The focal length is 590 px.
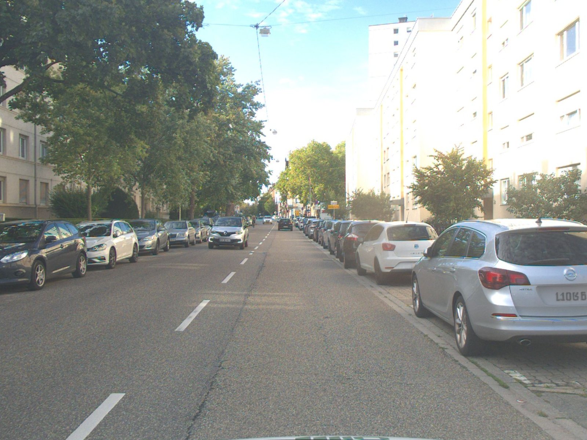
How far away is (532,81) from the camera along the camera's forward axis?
28528 mm

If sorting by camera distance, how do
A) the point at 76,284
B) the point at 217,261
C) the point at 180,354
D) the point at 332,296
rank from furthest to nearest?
1. the point at 217,261
2. the point at 76,284
3. the point at 332,296
4. the point at 180,354

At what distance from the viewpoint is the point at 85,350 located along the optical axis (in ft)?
22.3

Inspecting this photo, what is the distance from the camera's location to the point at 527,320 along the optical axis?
19.1ft

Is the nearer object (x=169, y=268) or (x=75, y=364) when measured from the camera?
(x=75, y=364)

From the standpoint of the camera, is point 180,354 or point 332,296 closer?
point 180,354

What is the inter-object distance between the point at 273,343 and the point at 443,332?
8.05ft

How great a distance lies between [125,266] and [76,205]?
24.0 m

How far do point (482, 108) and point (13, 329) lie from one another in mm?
33920

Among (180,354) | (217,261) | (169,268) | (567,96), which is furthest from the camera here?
(567,96)

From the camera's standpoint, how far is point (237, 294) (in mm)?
11979

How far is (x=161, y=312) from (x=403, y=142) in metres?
48.8

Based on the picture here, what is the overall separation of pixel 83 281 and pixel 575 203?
17292 millimetres

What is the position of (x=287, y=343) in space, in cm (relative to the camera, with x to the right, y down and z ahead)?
(-8, 147, 741)

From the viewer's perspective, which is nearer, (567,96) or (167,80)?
(167,80)

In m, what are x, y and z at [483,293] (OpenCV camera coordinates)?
(2.01, 0.74, 6.22)

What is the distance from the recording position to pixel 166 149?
4235 centimetres

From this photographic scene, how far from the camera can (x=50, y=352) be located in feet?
22.0

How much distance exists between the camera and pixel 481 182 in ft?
101

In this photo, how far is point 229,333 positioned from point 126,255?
40.0 feet

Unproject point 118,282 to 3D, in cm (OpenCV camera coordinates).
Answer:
(-397, 136, 1357)

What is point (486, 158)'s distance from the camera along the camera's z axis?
3683cm

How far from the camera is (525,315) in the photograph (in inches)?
227
